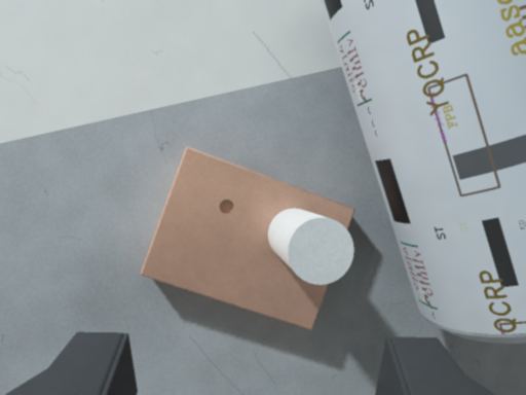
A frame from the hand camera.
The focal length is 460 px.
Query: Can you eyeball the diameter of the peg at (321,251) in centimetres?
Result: 2 cm
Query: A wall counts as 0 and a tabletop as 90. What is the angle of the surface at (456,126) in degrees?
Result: 52 deg
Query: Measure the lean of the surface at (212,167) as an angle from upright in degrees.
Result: 90 deg
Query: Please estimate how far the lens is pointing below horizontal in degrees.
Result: 82 deg
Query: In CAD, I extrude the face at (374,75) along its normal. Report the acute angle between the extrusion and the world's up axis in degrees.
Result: 70 deg
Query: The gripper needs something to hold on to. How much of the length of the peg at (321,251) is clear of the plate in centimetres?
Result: 4 cm
